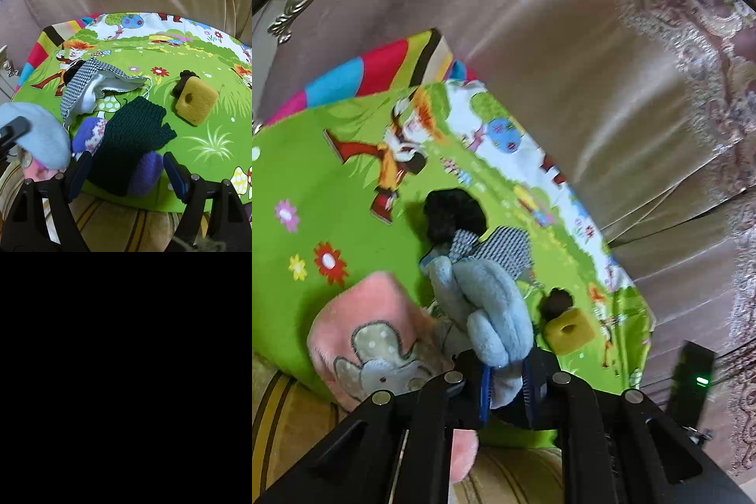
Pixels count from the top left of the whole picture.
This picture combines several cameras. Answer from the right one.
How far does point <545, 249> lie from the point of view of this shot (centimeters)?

47.6 cm

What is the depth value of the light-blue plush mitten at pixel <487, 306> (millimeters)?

94 mm

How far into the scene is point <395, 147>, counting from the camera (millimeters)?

263 mm

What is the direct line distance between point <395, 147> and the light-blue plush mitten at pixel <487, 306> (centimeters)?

26.5 cm

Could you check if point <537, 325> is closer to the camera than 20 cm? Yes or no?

no

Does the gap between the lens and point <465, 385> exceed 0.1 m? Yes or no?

no

